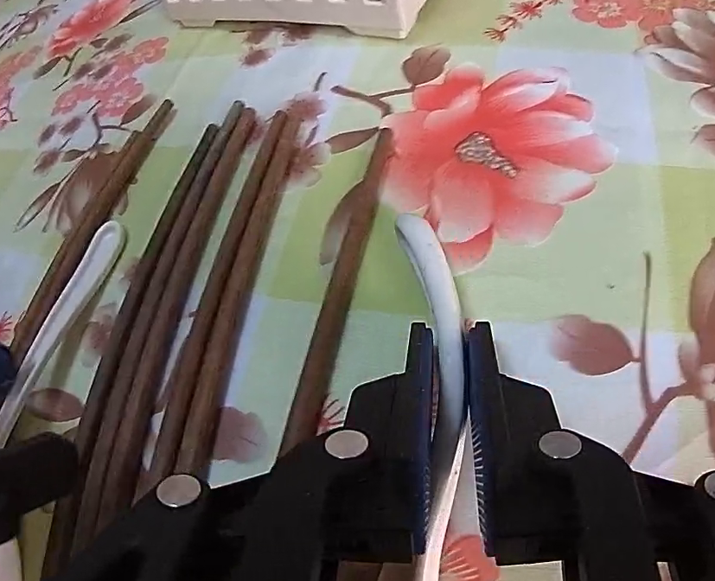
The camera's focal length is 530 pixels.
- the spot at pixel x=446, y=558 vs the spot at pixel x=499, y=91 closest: The spot at pixel x=446, y=558
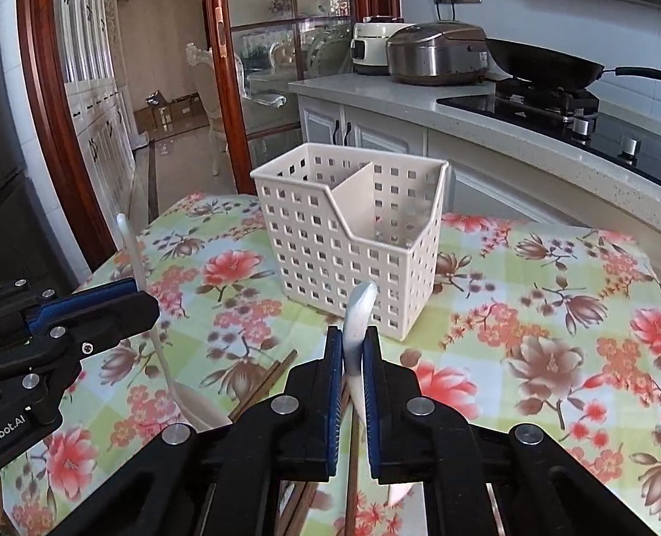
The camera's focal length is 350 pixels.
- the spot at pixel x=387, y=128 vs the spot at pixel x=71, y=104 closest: The spot at pixel x=387, y=128
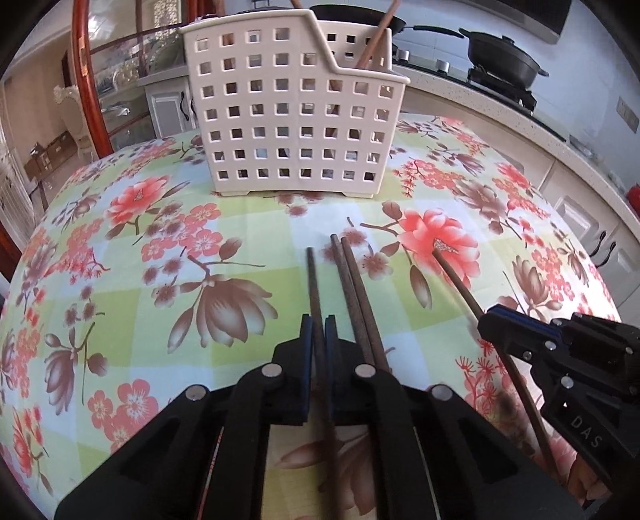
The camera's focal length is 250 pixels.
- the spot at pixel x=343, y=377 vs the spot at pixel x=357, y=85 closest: The spot at pixel x=343, y=377
